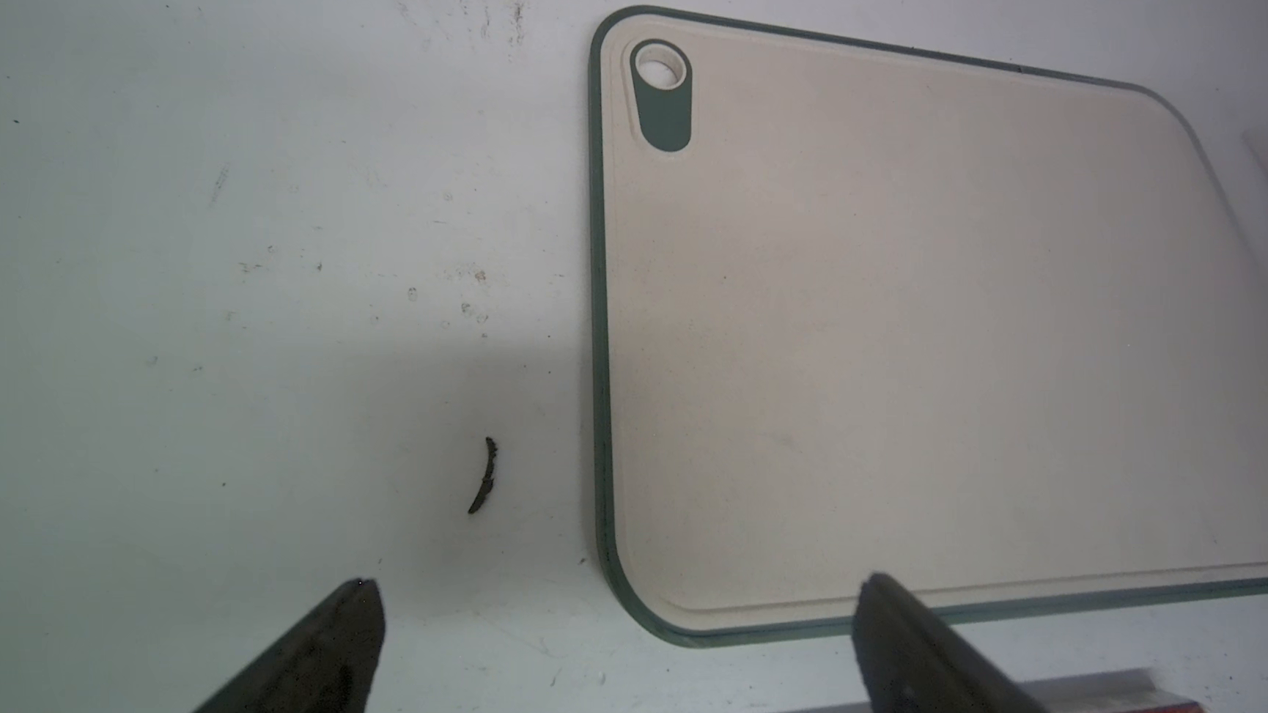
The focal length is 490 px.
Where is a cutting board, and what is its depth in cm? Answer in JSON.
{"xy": [948, 365], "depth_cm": 23.2}
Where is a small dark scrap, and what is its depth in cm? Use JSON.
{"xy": [489, 478], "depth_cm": 18.1}
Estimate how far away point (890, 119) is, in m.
0.278
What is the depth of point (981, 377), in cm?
23.4
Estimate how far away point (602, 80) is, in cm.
25.0
